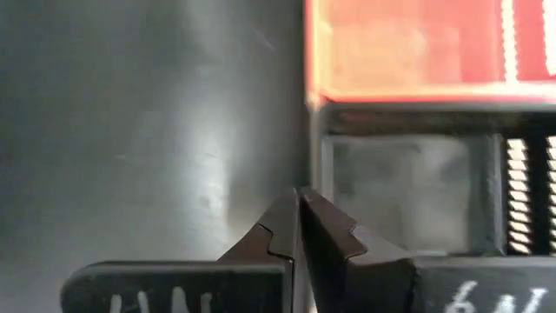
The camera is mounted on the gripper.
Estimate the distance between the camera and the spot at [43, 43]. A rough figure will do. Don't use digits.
twenty-six centimetres
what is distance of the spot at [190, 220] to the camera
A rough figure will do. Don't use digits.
twenty-five centimetres
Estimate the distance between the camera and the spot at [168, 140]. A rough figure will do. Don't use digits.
twenty-six centimetres
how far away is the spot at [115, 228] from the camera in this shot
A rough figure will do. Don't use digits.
twenty-five centimetres
